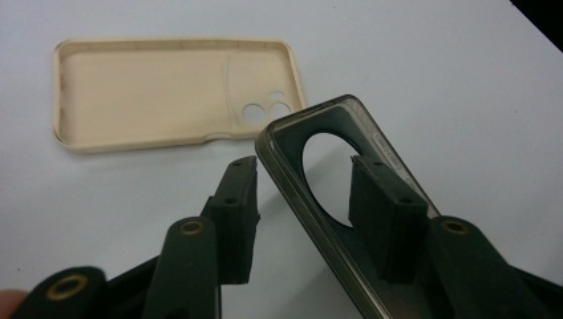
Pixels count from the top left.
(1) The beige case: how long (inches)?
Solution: 6.7 inches
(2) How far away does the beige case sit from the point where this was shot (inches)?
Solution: 8.1 inches
